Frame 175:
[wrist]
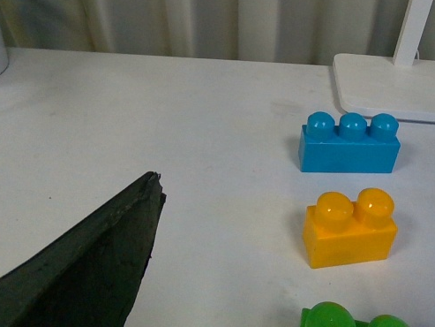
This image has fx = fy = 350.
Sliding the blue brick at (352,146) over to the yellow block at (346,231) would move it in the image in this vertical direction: down.
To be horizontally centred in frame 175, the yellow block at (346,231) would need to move left.
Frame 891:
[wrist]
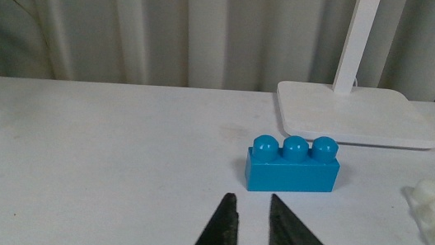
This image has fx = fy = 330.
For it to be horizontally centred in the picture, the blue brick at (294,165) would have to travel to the left.
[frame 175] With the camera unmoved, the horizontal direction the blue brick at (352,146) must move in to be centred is left.
